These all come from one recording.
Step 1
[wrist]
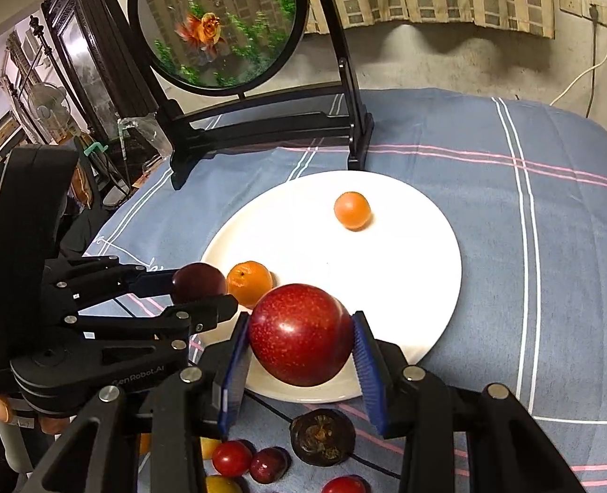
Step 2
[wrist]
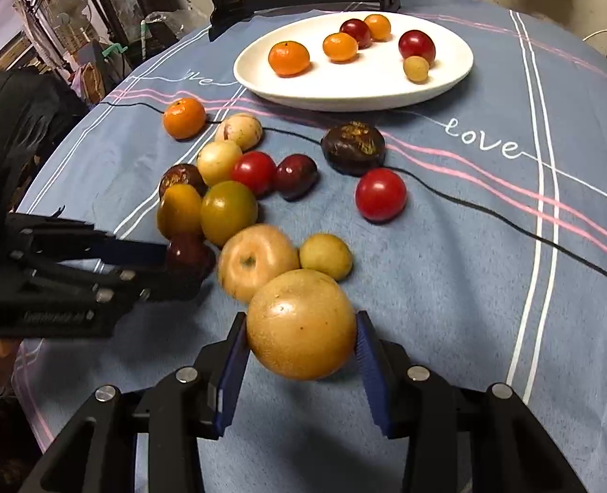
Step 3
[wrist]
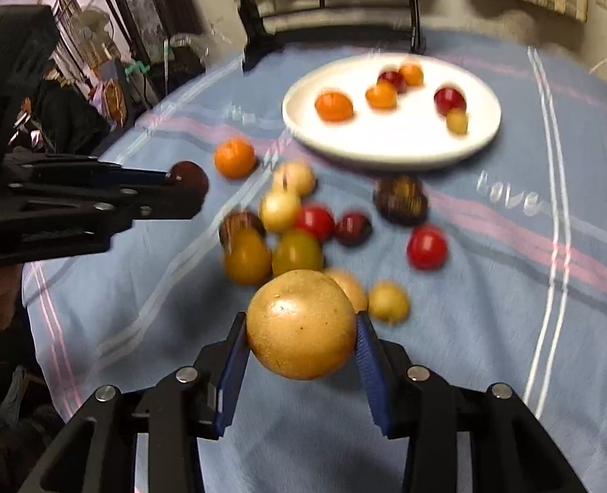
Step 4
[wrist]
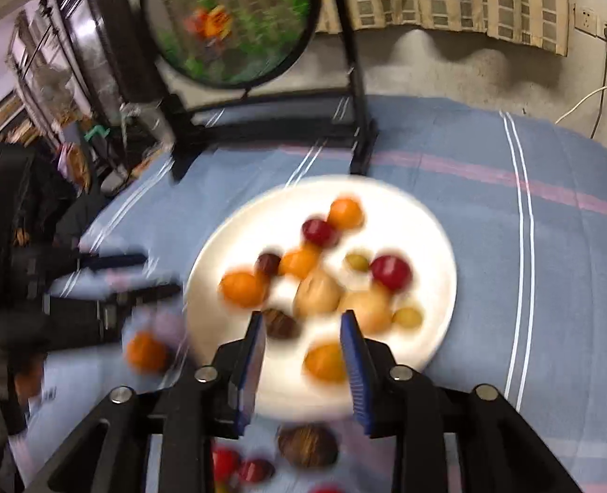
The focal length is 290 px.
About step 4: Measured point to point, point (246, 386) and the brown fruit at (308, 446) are 13.9cm apart.
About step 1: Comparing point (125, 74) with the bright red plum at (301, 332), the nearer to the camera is the bright red plum at (301, 332).
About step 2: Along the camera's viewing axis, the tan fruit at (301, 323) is 10.1cm out.
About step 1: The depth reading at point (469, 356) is 18.9cm.
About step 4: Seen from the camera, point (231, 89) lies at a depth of 38.9cm.
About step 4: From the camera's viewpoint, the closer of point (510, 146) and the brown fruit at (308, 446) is the brown fruit at (308, 446).
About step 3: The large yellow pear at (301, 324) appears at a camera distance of 10.2cm.
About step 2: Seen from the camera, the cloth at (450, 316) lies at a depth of 13.5cm.
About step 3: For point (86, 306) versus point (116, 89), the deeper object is point (116, 89).
